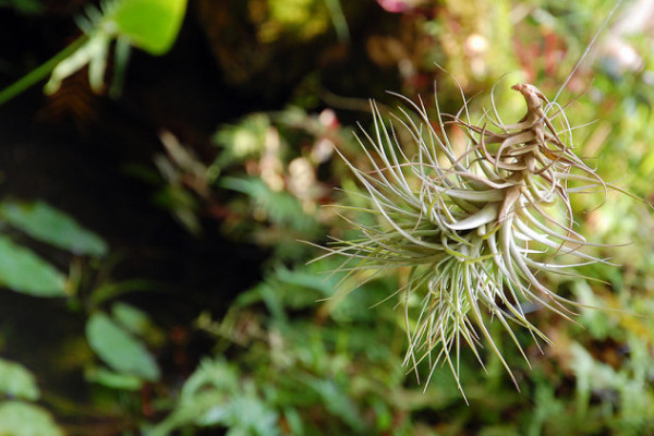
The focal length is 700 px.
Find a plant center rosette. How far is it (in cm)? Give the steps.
Position in the image: (471, 221)
Opposite edges: (427, 383), (515, 86)
Size in the image = √((515 − 427)² + (383 − 86)²) = 310 px
Actual size ≈ 15.0 cm
Depth = focal length × actual size ÷ size in the image = 700 × 15.0 ÷ 310 = 33.9 cm
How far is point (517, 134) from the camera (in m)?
0.313
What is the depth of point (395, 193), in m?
0.352
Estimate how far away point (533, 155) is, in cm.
31.5
